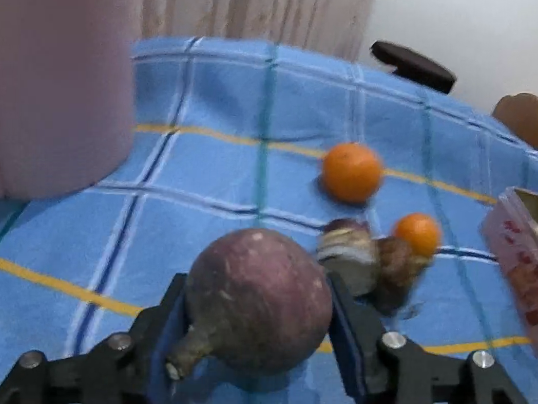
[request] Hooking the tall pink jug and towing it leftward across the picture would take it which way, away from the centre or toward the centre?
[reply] Away from the centre.
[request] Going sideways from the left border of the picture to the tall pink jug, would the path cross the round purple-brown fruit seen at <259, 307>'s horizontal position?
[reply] No.
